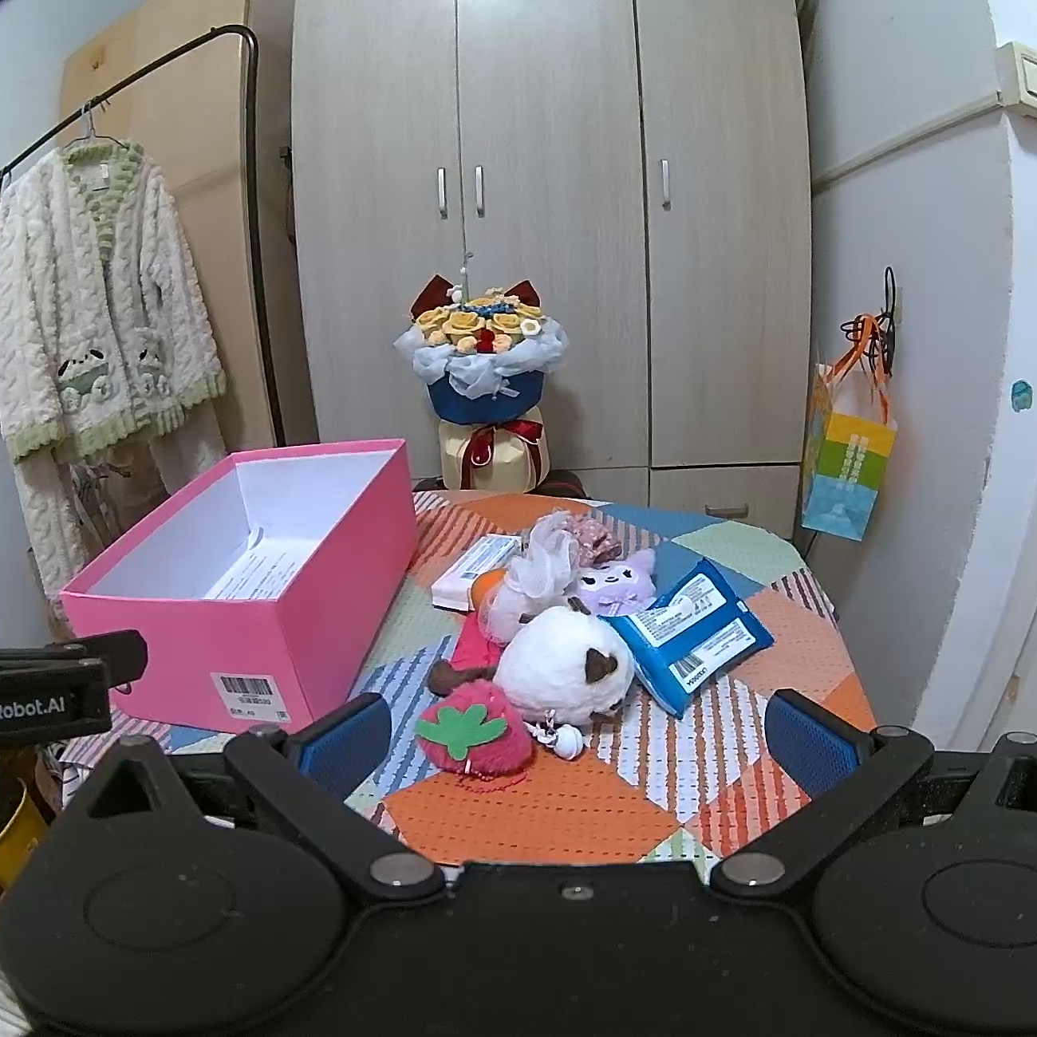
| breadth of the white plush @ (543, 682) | 7 cm |
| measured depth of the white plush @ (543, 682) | 33 cm |
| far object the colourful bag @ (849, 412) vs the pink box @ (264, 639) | the colourful bag |
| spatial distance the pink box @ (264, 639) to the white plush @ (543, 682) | 16 cm |
